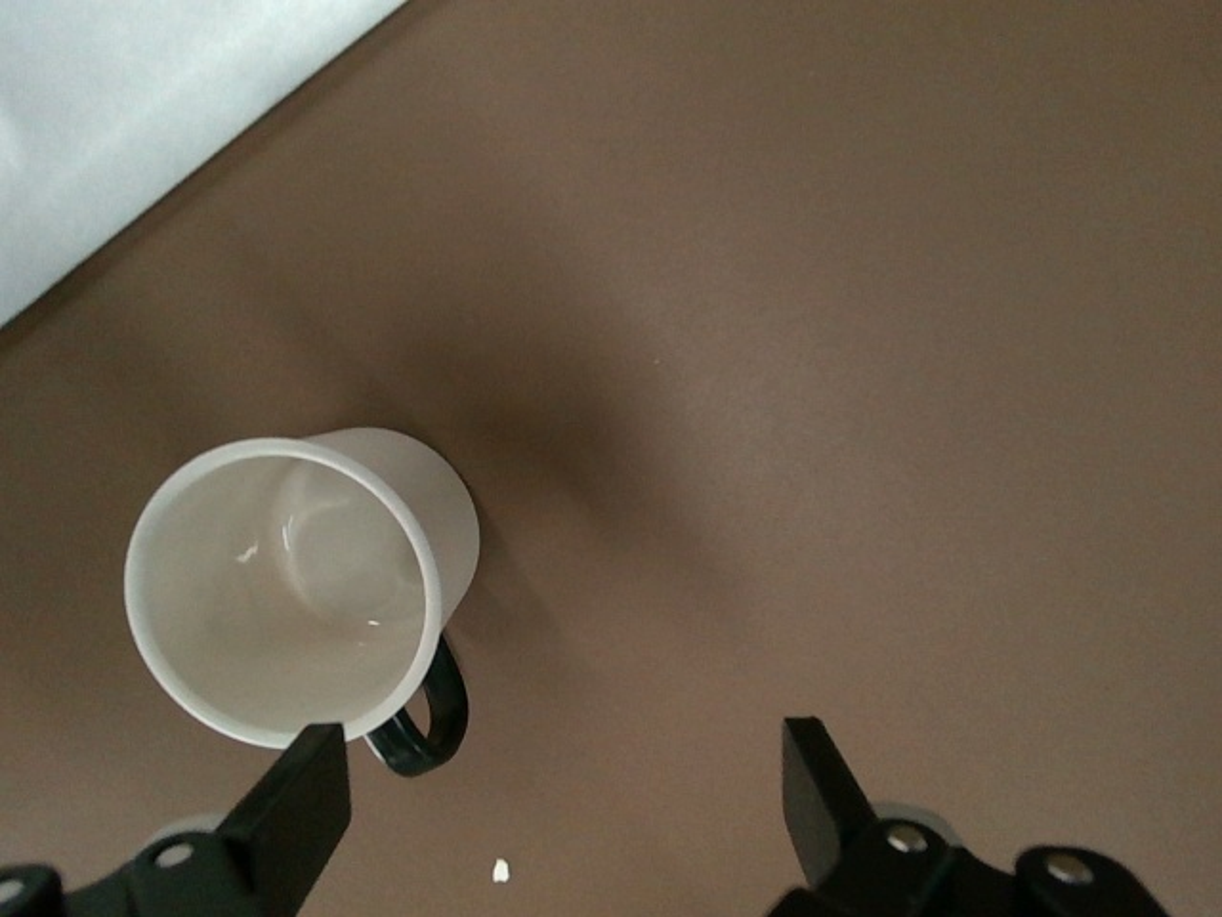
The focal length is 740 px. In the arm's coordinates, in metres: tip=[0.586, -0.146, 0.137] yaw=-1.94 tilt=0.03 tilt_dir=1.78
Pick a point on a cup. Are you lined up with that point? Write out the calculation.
Cup: at (298, 572)
Where the gripper would land: (593, 563)
Offset right in the image ~ -0.122 m
Offset up in the image ~ -0.003 m
Image right, in the arm's axes = (cos(yaw), sin(yaw)) = (cos(-1.94), sin(-1.94)) = (-0.361, -0.933)
Image up, in the arm's axes = (-sin(yaw), cos(yaw)) = (0.933, -0.361)
Move = offset right * image right + offset up * image up = -0.122 * (-0.361, -0.933) + (-0.003) * (0.933, -0.361) = (0.041, 0.115) m
Target = tip + move = (0.586, -0.146) + (0.041, 0.115) = (0.627, -0.031) m
Distance to move = sqrt(0.041**2 + 0.115**2) = 0.122 m
Lined up (within 0.02 m)? 0.122 >= 0.02, so no
